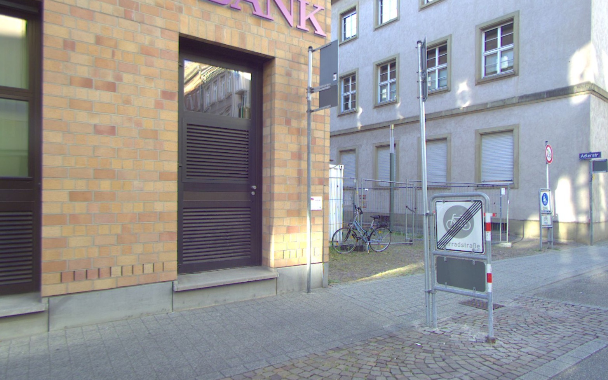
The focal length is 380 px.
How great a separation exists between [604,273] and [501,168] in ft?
27.2

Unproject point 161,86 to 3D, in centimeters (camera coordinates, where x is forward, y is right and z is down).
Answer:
(481, -182, -127)

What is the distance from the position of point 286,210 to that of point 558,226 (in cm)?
1230

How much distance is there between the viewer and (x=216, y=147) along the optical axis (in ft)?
18.8

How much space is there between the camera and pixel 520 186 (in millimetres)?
15022

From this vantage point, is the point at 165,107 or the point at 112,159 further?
the point at 165,107

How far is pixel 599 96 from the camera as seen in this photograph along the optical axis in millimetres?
14414

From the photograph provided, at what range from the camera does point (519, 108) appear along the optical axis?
15082mm

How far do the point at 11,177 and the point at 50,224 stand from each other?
0.73 m

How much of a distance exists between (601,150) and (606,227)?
286 centimetres

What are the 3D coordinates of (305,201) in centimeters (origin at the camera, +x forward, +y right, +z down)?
(611, 2, 18)

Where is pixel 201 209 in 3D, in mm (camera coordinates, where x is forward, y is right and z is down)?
(5581, -1512, 272)

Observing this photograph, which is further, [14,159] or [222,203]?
[222,203]

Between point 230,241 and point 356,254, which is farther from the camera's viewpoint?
point 356,254

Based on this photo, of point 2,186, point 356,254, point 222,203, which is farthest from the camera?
point 356,254

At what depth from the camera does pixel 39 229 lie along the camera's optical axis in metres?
4.02

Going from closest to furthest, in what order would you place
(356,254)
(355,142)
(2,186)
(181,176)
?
1. (2,186)
2. (181,176)
3. (356,254)
4. (355,142)

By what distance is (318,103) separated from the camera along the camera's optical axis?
5.98 m

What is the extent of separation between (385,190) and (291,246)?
14.6 meters

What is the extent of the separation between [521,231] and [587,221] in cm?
205

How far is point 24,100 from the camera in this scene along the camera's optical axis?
13.8 ft

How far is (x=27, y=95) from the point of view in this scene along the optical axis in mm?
4237

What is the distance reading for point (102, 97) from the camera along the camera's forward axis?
173 inches
